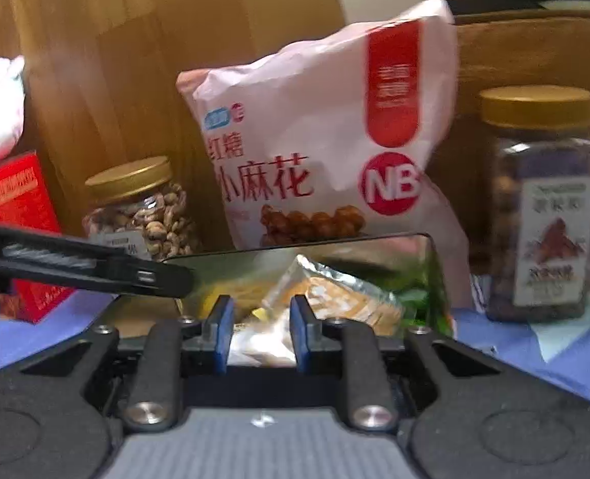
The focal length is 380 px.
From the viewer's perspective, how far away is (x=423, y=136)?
242 millimetres

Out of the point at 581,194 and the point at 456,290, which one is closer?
the point at 581,194

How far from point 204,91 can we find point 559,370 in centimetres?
34.7

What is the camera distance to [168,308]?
22.3 centimetres

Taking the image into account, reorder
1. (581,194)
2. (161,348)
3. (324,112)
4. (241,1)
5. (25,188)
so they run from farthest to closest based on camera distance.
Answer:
(25,188)
(241,1)
(324,112)
(581,194)
(161,348)

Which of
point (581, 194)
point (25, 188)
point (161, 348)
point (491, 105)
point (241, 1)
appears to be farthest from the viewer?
point (25, 188)

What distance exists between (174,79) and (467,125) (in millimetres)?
278

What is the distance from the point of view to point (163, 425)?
56 mm

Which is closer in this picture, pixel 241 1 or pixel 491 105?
pixel 491 105

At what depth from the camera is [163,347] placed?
80 millimetres

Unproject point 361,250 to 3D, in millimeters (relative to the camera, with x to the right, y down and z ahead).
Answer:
(45, 8, 255)

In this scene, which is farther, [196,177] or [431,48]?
[196,177]

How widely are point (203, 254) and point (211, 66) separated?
18.3 cm

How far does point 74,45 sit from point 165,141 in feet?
0.573

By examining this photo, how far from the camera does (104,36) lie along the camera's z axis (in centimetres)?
33.8

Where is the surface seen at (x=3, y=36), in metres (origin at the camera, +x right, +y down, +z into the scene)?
(-0.414, -0.288, 0.366)

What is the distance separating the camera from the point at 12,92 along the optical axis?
0.343m

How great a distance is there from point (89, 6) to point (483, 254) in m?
0.476

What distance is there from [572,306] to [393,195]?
0.164 m

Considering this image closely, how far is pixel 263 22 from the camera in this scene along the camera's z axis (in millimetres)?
302

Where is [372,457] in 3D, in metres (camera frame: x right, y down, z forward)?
(0.013, 0.034, 0.052)

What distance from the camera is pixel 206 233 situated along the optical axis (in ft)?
1.296

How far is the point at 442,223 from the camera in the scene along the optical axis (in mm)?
261
